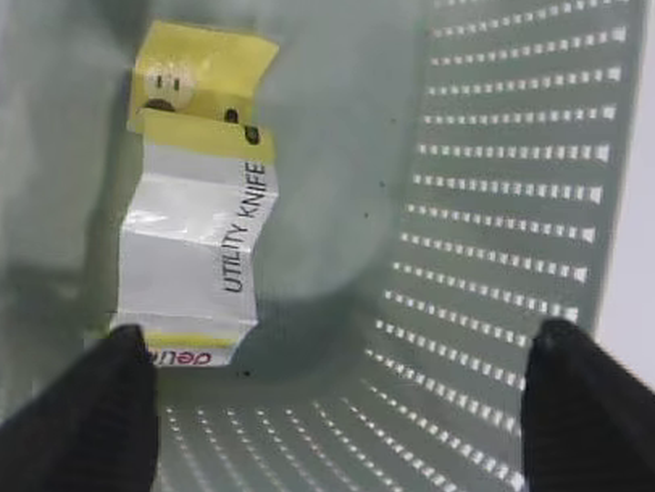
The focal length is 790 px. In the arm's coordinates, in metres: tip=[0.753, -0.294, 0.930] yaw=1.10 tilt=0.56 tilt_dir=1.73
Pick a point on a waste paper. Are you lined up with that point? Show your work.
Waste paper: at (200, 226)
Spot straight below the gripper: (149, 234)
Gap right in the picture ≈ 0.014 m
Gap up in the picture ≈ 0.001 m
Picture right, in the arm's axes = (cos(yaw), sin(yaw)) = (cos(1.10), sin(1.10)) = (0.454, 0.891)
Picture up, in the arm's axes = (-sin(yaw), cos(yaw)) = (-0.891, 0.454)
Move = gap right * picture right + gap up * picture up = 0.014 * (0.454, 0.891) + 0.001 * (-0.891, 0.454) = (0.005, 0.013) m
Target = tip + move = (0.753, -0.294) + (0.005, 0.013) = (0.758, -0.281) m
Distance to move = sqrt(0.005^2 + 0.013^2) = 0.014 m
Lined up (within 0.02 m)? 0.014 < 0.02, so yes
